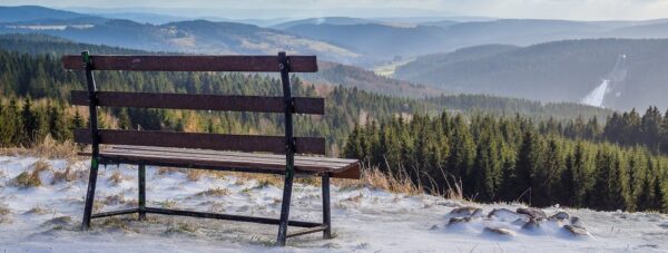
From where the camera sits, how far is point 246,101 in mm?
5660

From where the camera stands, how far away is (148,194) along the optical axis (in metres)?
8.61

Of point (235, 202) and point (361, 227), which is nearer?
point (361, 227)

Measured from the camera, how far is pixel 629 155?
7494cm

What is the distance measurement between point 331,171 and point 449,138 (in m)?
65.8

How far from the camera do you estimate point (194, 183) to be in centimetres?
941

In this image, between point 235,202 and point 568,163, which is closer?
point 235,202

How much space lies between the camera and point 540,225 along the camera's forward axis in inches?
266

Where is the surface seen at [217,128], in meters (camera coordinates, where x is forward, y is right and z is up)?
(72.94, -12.48, -0.24)

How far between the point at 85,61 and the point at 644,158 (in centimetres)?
7450

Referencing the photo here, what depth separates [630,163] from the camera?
6850 cm

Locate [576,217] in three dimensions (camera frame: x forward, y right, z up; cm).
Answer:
(730, 260, -98)

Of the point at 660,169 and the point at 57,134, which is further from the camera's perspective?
the point at 660,169

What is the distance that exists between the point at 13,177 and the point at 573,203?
6011 centimetres

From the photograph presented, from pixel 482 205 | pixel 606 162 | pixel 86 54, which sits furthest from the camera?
pixel 606 162

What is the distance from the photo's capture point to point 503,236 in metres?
6.34

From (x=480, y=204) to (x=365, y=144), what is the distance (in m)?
56.5

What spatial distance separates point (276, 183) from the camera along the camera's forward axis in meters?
9.84

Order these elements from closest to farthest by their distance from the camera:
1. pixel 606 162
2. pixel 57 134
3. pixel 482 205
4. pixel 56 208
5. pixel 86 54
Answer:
1. pixel 86 54
2. pixel 56 208
3. pixel 482 205
4. pixel 57 134
5. pixel 606 162

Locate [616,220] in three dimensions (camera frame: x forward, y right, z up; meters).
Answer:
(8.08, 3.35, -1.11)

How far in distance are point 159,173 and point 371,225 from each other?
411 cm

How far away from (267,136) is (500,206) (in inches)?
174

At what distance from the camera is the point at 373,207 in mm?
8141
